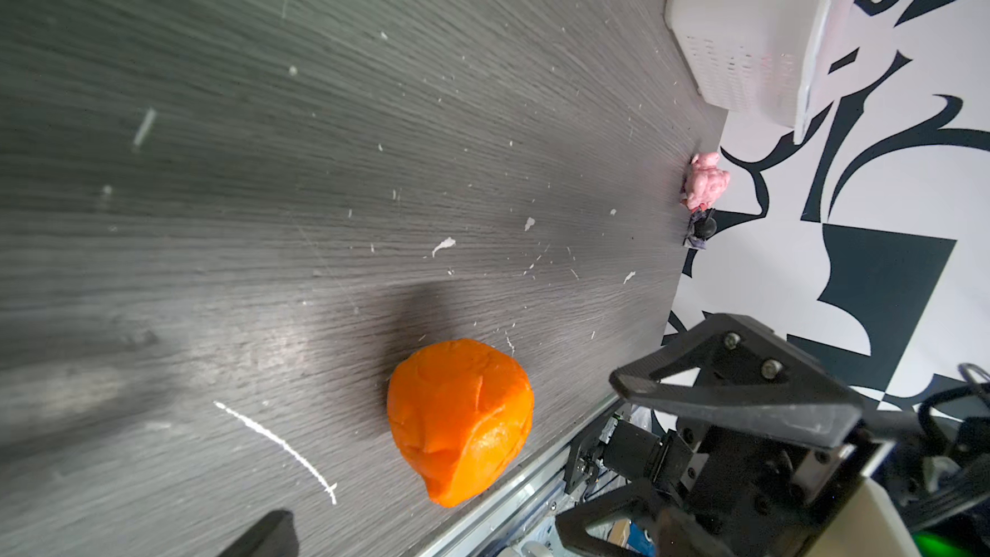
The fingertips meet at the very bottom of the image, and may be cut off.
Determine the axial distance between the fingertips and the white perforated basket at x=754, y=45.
25.5 cm.

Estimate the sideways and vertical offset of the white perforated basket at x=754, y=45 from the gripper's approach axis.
20.4 cm to the right, 13.2 cm up.

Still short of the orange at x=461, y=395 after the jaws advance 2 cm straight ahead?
Yep.

